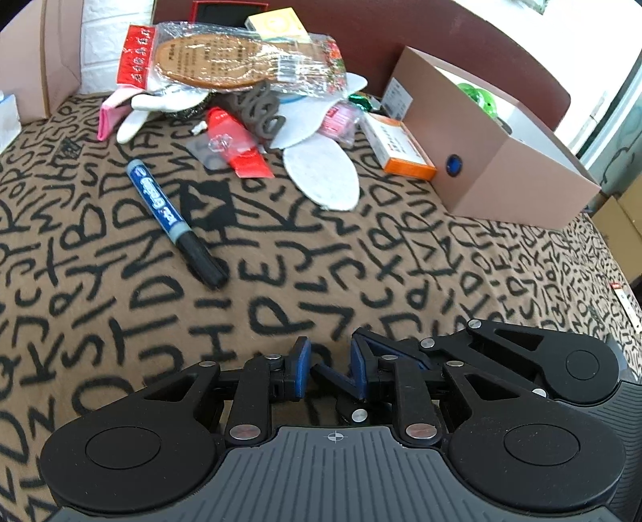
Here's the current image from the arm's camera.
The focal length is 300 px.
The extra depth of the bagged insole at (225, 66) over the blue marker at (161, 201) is 6.4 cm.
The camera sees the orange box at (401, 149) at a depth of 32.7 cm.
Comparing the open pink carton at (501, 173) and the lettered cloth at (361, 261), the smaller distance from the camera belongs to the lettered cloth.
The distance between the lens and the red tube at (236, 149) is 24.6 cm.
